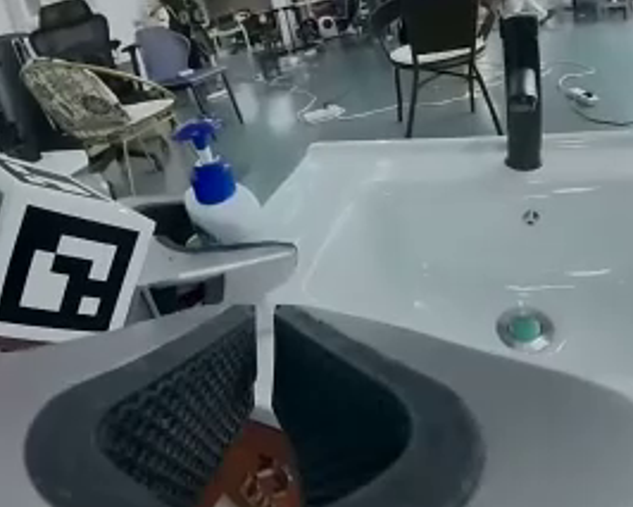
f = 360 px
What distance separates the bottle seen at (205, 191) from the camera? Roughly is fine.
9 inches.
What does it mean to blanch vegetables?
boil briefly, then cool in ice water
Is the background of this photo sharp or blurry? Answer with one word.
Blurry
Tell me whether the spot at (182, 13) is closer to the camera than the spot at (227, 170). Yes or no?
No.
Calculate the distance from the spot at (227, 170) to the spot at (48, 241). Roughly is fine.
5 inches.
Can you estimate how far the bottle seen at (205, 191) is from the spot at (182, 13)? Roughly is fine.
184 inches.
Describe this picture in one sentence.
A gripper with dark, textured fingers is in front of a white sink with a black faucet, with a blue-topped pump bottle and a black-and-white marker to the left and several chairs in the background.
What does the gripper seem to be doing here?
working at a bathroom sink
